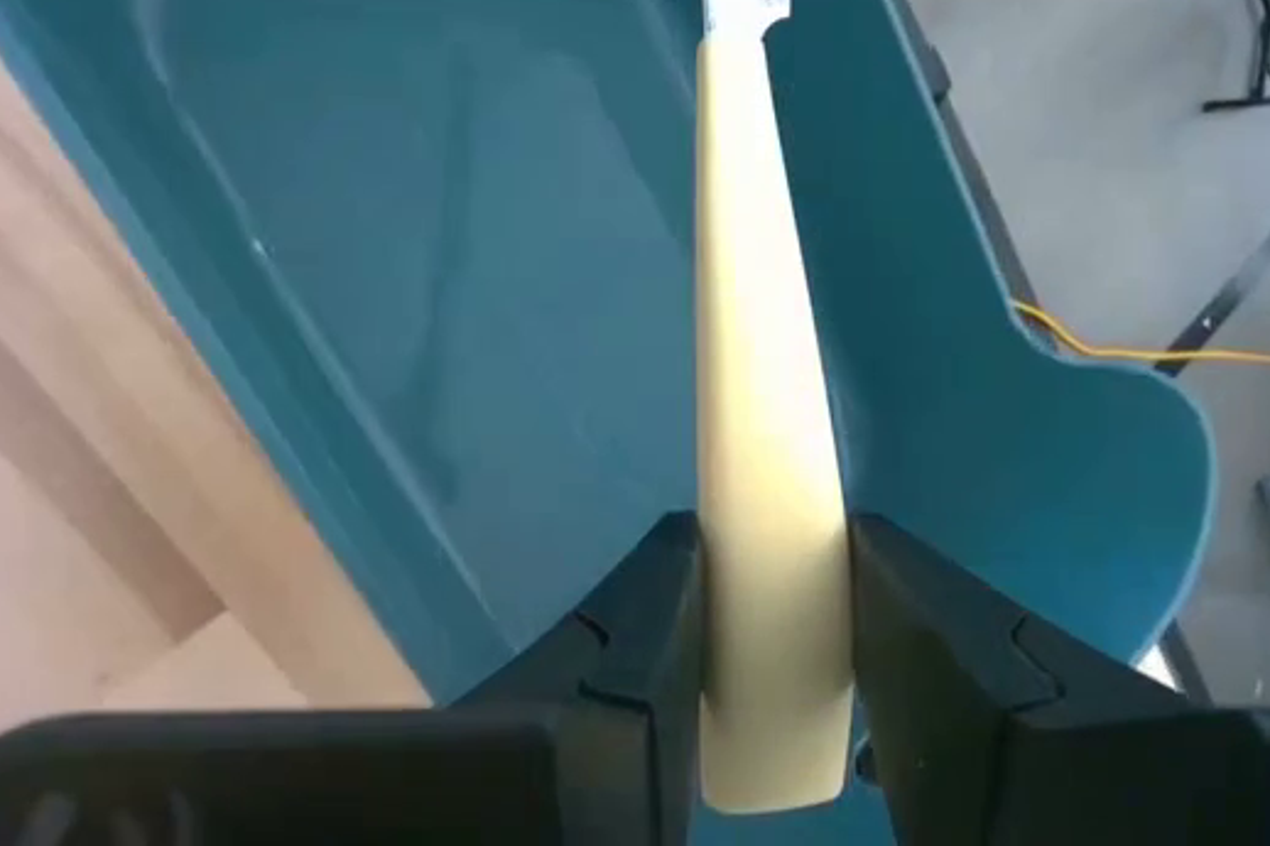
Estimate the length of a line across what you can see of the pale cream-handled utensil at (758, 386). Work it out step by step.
True size ~ 1.7 cm
Endpoints: (699, 387), (824, 386)
Apparent size = sqrt((824 - 699)**2 + (387 - 386)**2) = 125 px
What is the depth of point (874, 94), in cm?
22.9
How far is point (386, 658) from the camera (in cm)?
21.5
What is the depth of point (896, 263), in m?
0.251
